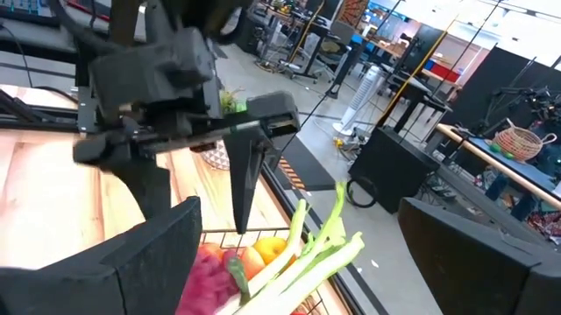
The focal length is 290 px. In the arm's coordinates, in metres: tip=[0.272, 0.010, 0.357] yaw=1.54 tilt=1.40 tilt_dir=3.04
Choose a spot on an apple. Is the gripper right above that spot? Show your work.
Apple: pixel (252, 261)
Where the gripper would land: below the image
Gap right in the image ~ 0.040 m
Gap up in the image ~ 0.157 m
Image right, in the arm's axes = (cos(yaw), sin(yaw)) = (cos(1.54), sin(1.54)) = (0.031, 1.000)
Image up, in the arm's axes = (-sin(yaw), cos(yaw)) = (-1.000, 0.031)
Move = gap right * image right + gap up * image up = 0.040 * (0.031, 1.000) + 0.157 * (-1.000, 0.031) = (-0.156, 0.045) m
Goal = tip + move = (0.272, 0.010) + (-0.156, 0.045) = (0.116, 0.055) m
Length of the move = sqrt((-0.156)**2 + 0.045**2) = 0.162 m
Lined up (within 0.02 m)? 0.162 >= 0.02, so no
